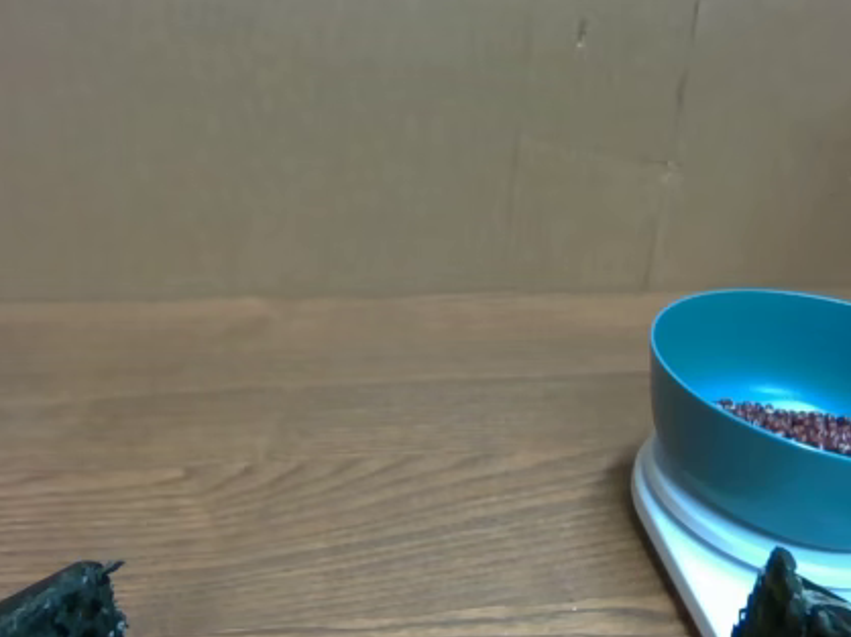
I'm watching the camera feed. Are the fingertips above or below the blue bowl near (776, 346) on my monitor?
below
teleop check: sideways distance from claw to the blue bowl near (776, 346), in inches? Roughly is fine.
right: 8
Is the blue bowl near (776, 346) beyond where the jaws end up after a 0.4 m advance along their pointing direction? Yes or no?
no
